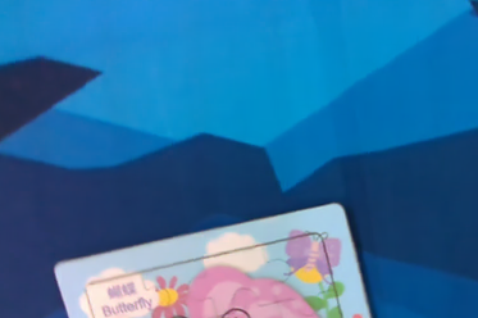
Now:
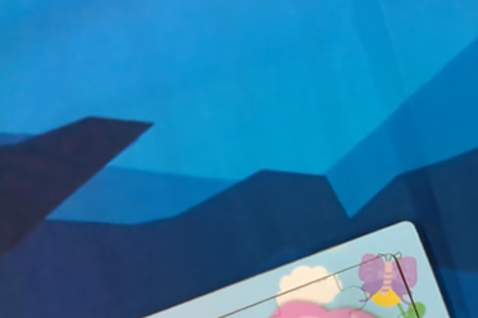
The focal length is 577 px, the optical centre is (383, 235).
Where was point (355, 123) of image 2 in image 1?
[300, 102]
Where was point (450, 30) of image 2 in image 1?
[404, 24]
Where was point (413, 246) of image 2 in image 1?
[339, 228]
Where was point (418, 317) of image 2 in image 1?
[336, 296]
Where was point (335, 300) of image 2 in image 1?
[259, 270]
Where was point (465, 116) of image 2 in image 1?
[407, 110]
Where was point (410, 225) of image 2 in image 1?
[340, 207]
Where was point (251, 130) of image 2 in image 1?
[198, 93]
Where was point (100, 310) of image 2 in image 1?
[33, 247]
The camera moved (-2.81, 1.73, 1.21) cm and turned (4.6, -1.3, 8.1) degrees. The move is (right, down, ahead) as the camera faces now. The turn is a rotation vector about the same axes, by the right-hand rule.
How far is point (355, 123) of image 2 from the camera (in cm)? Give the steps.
Match in image 1: (300, 102)
Lens distortion: small
Corrected for the turn = (300, 102) rotated by (-4.6, 1.3, -8.1) degrees = (300, 162)
Disparity in x = 300 - 355 = -55 px
Pixels from centre = 300 - 383 = -83 px
Depth = (focal length × move right - pixels from centre × move ahead) / disparity = (577 × (-2.81) - (-83) × 1.21) / (-55) = (-1621.37 - (-100.43)) / (-55) = -1520.94 / (-55) = 27.7 cm
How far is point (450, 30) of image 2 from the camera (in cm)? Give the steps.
Match in image 1: (404, 24)
Lens distortion: small
Corrected for the turn = (404, 24) rotated by (-4.6, 1.3, -8.1) degrees = (390, 73)
Disparity in x = 390 - 450 = -60 px
Pixels from centre = 390 - 383 = 7 px
Depth = (focal length × move right - pixels from centre × move ahead) / disparity = (577 × (-2.81) - 7 × 1.21) / (-60) = (-1621.37 - 8.47) / (-60) = -1629.84 / (-60) = 27.2 cm
